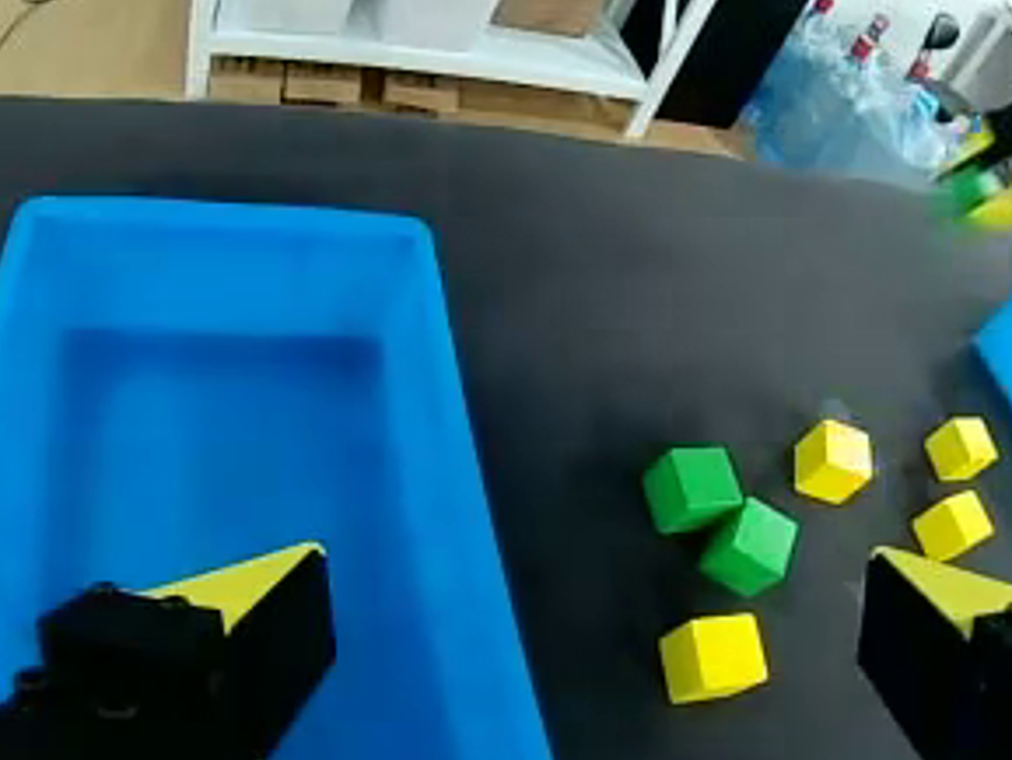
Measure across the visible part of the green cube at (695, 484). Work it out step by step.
True size ≈ 4.0 cm
Opposite edges: (650, 502), (732, 471)
Apparent size = √((732 − 650)² + (502 − 471)²) = 88 px
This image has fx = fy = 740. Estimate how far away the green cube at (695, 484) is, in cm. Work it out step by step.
Distance = focal length × true size ÷ apparent size = 740 × 4.0 ÷ 88 = 33.6 cm
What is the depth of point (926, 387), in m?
0.479
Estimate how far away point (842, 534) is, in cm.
36.1
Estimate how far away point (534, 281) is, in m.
0.393
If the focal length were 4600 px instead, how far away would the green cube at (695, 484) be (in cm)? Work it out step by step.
Distance = focal length × true size ÷ apparent size = 4600 × 4.0 ÷ 88 = 209.1 cm
